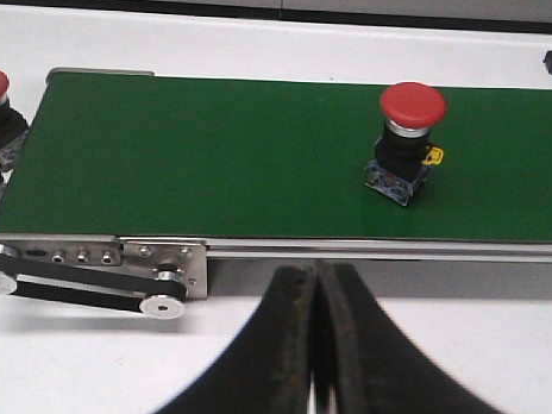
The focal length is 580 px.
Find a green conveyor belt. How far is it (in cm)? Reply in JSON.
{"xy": [129, 154], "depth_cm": 39.7}
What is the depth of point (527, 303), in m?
0.428
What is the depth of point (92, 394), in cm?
35.9
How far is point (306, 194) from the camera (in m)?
0.386
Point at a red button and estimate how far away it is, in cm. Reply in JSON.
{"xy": [414, 106], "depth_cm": 33.6}
